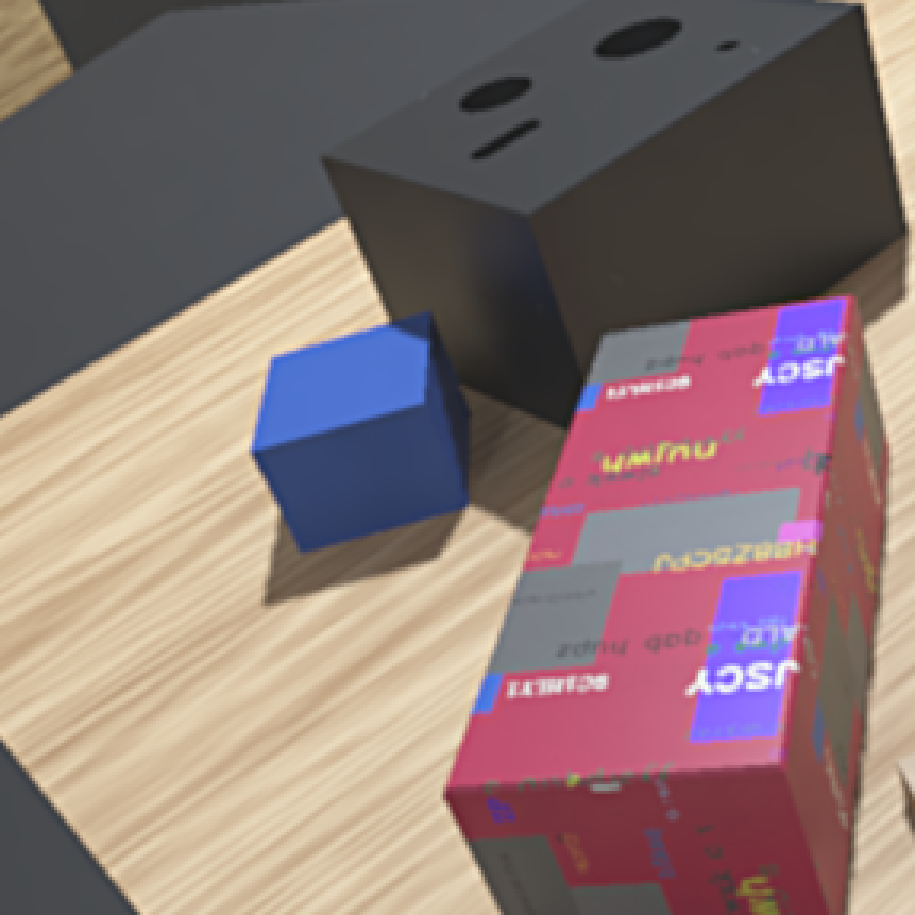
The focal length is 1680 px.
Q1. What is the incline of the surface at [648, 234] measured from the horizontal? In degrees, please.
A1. 90

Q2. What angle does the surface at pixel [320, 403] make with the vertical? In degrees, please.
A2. 90

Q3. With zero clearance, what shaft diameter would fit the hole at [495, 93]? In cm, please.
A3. 2

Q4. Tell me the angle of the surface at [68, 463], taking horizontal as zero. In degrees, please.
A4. 0

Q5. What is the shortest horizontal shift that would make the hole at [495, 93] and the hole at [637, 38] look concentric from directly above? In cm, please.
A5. 4

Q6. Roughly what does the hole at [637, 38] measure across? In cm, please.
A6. 2

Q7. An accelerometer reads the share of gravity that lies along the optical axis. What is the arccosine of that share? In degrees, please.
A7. 60

